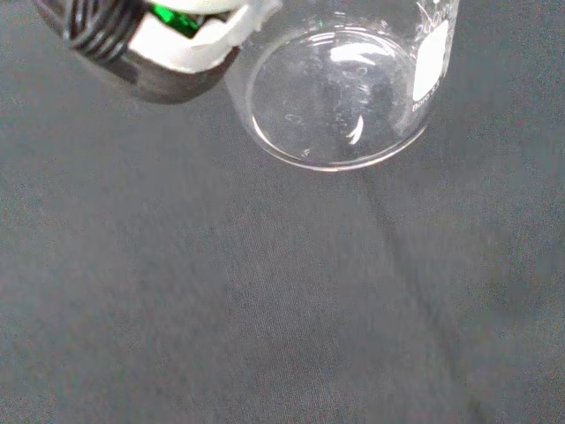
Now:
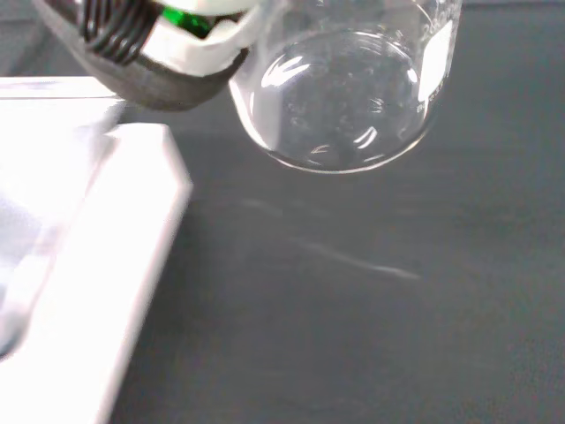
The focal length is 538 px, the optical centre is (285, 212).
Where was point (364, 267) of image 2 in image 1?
out of view
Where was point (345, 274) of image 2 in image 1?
out of view
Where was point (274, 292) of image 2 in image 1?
out of view
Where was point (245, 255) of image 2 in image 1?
out of view
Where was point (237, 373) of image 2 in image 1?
out of view
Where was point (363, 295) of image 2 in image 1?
out of view
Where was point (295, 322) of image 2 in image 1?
out of view
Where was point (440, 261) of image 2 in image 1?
out of view
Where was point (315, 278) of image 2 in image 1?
out of view
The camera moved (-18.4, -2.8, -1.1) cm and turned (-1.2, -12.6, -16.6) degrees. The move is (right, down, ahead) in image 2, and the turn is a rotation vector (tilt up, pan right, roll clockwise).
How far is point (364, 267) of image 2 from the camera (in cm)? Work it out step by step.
Match in image 1: out of view, so can't triangulate
Depth ≈ 28.0 cm
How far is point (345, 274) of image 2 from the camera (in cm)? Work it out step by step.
Match in image 1: out of view, so can't triangulate
Depth ≈ 27.9 cm
